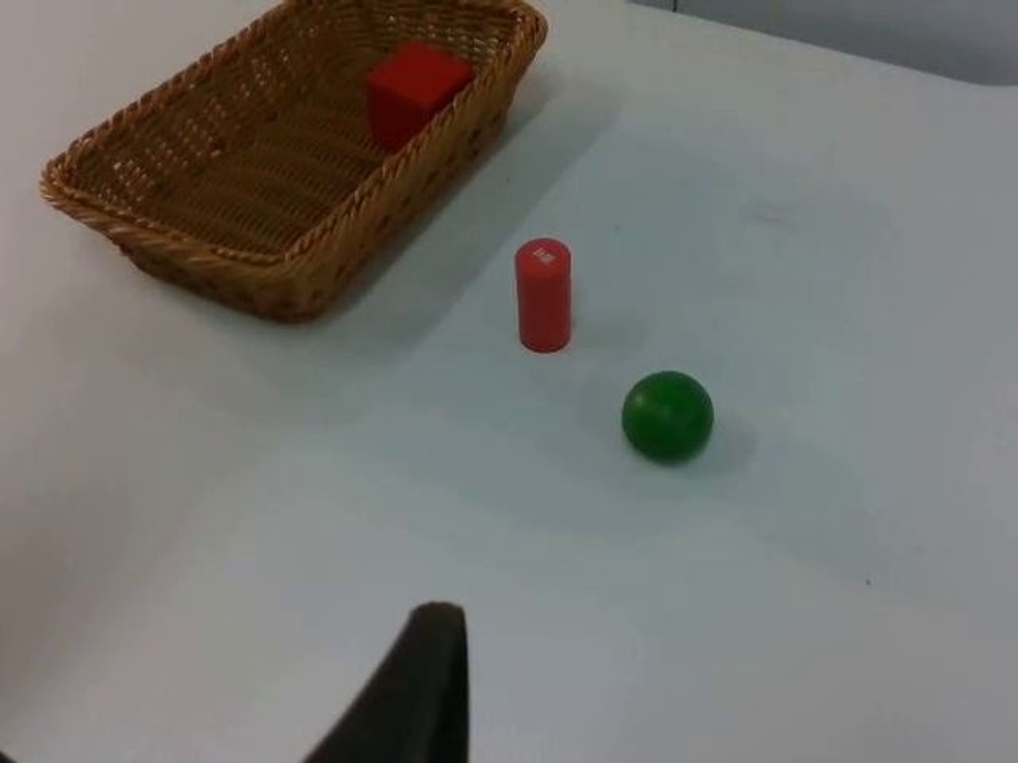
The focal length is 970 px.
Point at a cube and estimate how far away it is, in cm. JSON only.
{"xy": [415, 89], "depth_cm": 59.3}
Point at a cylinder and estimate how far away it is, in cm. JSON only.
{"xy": [541, 296], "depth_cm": 49.8}
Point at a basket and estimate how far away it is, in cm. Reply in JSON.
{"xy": [240, 263], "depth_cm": 49.3}
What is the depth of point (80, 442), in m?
0.508
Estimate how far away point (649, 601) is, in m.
0.431
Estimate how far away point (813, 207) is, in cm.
60.1
